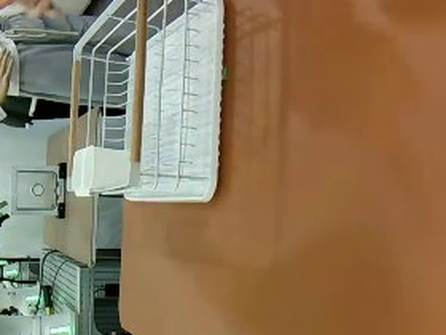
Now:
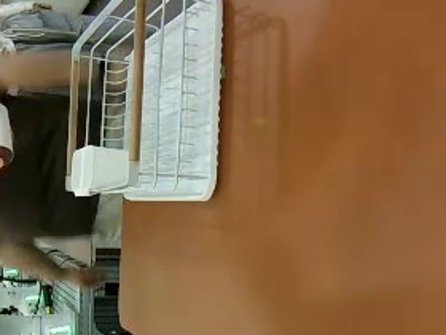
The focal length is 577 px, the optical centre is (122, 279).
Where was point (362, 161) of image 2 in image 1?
[363, 163]
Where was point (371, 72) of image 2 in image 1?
[372, 74]
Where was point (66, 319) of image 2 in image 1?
[66, 320]
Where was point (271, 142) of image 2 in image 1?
[272, 143]
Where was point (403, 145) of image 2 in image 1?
[404, 147]
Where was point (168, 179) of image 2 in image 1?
[168, 180]
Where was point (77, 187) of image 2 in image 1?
[78, 187]
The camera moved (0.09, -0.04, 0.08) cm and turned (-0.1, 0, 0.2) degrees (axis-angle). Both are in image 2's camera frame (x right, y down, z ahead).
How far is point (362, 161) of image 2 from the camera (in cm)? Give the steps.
Same point in image 1: (363, 163)
Lens distortion: too large to triangulate
Depth by eye ≈ 52.7 cm
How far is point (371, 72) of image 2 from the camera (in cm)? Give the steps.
Same point in image 1: (372, 74)
Lens distortion: too large to triangulate
Depth by eye ≈ 50.7 cm
